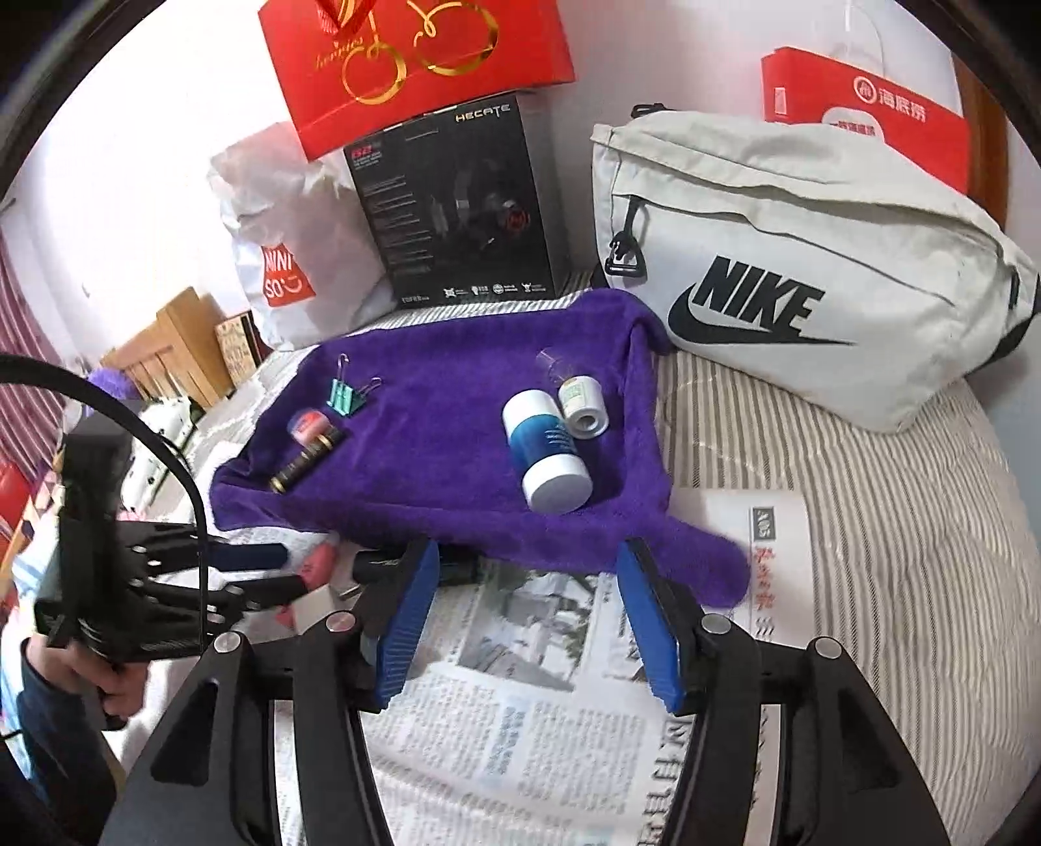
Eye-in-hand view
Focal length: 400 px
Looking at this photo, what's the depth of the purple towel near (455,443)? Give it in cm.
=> Depth: 28.4 centimeters.
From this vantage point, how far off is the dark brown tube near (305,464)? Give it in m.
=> The dark brown tube near (305,464) sits about 0.292 meters away.
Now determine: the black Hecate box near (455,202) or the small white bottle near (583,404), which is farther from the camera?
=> The black Hecate box is deeper.
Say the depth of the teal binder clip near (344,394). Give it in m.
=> Estimated at 0.337 meters.
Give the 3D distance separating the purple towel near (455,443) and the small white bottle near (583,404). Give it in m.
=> I get 0.098 meters.
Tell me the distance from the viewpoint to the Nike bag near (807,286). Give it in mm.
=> About 197 millimeters.
